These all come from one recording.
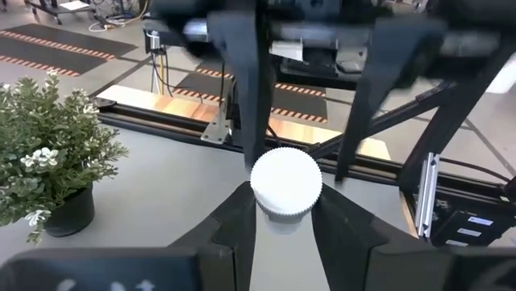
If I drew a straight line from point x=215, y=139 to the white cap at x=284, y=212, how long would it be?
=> Approximately 49.6 centimeters.
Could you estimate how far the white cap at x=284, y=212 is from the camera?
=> Approximately 9.0 centimeters.
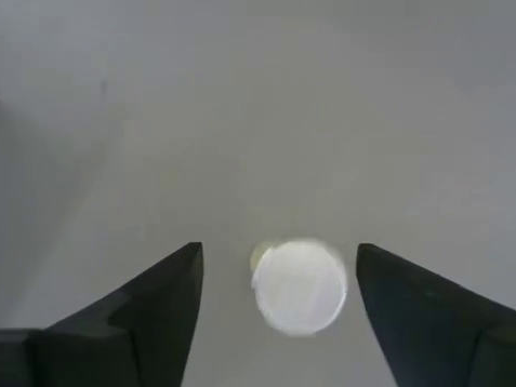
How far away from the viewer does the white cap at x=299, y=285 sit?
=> Approximately 10.1 centimeters.
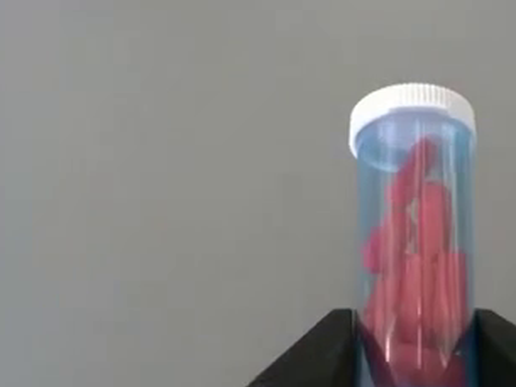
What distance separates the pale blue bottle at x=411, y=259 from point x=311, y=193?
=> Approximately 7.3 centimeters.
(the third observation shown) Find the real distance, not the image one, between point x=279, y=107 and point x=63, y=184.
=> Approximately 7.3 centimeters.
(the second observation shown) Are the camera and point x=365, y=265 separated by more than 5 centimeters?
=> Yes.
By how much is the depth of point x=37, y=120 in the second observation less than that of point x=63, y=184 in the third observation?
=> 3.0 centimeters.
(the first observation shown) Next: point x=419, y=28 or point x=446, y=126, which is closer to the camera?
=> Point x=419, y=28.
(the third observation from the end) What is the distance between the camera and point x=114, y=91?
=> Approximately 68.9 centimeters.
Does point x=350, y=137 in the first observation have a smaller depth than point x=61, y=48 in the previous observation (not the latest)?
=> Yes.
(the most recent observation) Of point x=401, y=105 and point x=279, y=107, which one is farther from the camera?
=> Point x=279, y=107.
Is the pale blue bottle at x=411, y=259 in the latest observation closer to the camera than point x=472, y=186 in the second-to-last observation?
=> Yes.
